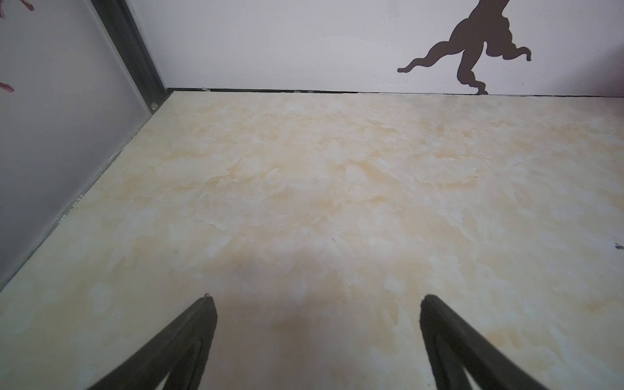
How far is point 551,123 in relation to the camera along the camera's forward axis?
0.358 m

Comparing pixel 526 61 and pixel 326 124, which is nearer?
pixel 326 124

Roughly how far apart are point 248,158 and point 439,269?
0.766 ft

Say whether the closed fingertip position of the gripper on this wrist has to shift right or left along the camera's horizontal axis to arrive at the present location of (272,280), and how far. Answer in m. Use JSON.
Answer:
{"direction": "left", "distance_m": 0.033}

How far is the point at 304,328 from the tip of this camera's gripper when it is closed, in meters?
0.076

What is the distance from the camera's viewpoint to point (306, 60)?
1.318 ft

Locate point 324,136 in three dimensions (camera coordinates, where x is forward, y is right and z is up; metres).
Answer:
(0.313, 0.016, 0.068)

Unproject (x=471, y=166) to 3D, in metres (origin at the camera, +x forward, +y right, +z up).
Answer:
(0.280, 0.202, 0.026)

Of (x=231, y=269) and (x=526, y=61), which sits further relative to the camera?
(x=526, y=61)

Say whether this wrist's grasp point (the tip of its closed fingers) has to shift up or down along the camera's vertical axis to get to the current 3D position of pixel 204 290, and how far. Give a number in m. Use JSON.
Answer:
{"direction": "down", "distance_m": 0.025}

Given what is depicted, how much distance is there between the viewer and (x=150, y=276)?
17.7cm

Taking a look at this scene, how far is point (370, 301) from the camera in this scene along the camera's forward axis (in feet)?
0.558

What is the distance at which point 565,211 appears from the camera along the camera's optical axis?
0.773 ft

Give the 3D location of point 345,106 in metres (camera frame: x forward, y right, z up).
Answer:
(0.374, 0.055, 0.131)

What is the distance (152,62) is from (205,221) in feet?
1.138

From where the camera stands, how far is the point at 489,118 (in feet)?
1.188

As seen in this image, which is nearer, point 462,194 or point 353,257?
point 353,257

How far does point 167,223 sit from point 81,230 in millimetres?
75

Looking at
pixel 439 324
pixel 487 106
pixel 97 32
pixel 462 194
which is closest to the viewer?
pixel 439 324

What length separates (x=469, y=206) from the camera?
236mm

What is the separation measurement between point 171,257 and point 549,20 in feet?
2.148

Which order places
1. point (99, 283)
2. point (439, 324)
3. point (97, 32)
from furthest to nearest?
point (97, 32), point (99, 283), point (439, 324)

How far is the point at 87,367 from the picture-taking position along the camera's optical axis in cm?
13.8

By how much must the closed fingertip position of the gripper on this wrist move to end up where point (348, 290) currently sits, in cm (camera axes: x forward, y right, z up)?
(8.1, 2.8, -2.6)

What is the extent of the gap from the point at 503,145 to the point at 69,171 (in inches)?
22.75

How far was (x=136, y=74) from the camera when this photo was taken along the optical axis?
369 mm

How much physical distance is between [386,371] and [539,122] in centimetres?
44.6
